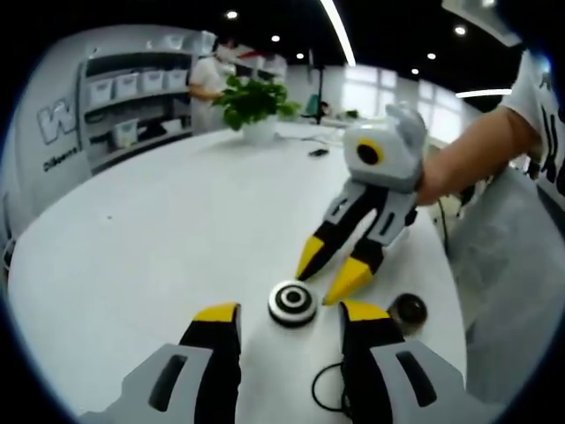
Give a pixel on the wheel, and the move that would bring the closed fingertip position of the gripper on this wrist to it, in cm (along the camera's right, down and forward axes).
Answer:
(293,303), offset (0.1, 1.1, 2.5)

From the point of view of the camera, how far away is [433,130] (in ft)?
11.56

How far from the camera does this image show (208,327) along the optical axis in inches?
3.05

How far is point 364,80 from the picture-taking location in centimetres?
378.7

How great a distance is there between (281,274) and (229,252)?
0.225ft

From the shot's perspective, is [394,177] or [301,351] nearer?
[301,351]

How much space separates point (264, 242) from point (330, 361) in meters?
0.16

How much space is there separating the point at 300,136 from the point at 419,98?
4.99 meters

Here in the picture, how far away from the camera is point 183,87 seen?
1.53 m

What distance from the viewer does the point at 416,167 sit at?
0.14m

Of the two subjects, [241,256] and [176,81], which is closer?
[241,256]

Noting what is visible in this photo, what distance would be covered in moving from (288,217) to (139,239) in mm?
234

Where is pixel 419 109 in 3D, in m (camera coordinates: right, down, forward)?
(3.503, -2.844, 3.473)

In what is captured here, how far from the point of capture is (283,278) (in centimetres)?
18.7

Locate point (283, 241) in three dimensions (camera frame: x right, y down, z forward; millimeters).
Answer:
(-5, 31, 237)

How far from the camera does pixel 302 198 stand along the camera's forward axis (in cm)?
33.9

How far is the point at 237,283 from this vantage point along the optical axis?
0.582 ft
